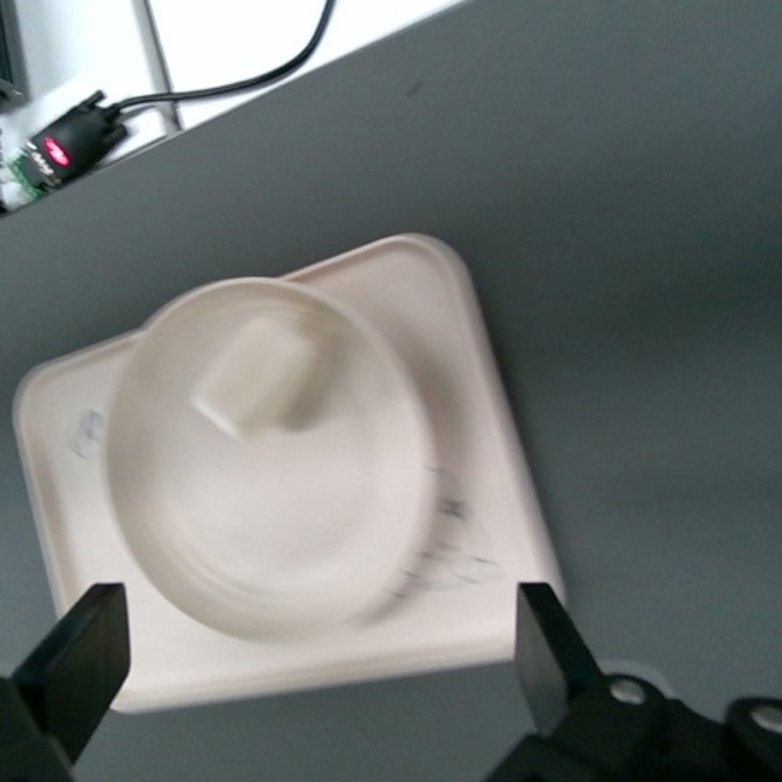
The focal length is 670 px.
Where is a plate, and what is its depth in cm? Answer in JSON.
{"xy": [299, 526], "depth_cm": 38.2}
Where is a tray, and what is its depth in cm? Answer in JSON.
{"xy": [461, 344], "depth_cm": 34.8}
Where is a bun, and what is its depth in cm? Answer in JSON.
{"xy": [260, 385], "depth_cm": 34.7}
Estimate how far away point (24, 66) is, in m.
0.452
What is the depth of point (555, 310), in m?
0.334
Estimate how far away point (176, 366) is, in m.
0.408
